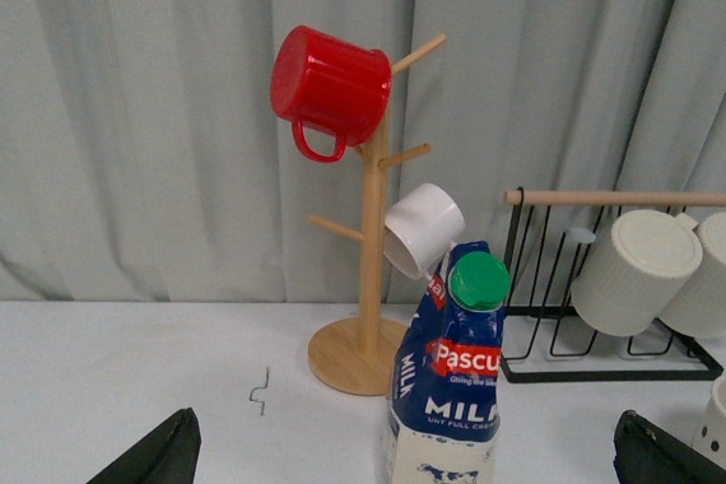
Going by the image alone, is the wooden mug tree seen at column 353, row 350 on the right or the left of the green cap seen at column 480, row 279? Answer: left
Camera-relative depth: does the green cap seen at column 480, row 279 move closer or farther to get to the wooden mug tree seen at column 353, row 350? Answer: farther
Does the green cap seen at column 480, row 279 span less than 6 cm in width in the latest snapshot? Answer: Yes.
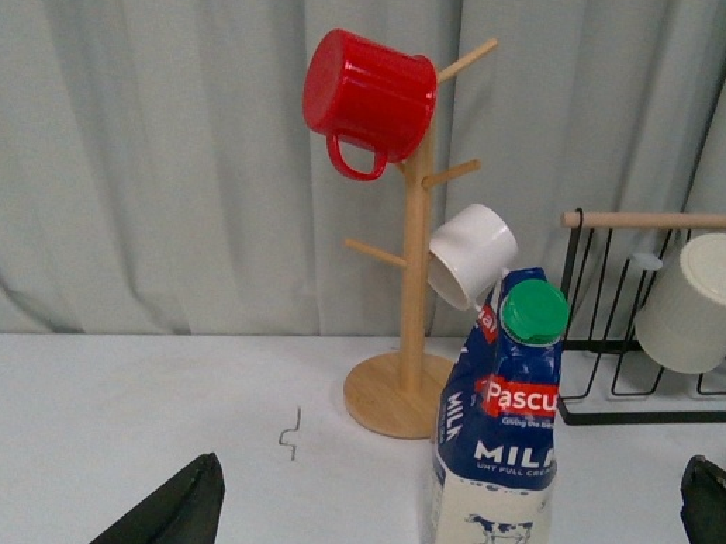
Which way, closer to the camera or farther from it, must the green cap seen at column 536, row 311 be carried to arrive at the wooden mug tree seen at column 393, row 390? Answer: farther
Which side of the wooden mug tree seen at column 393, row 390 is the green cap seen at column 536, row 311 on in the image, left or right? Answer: right
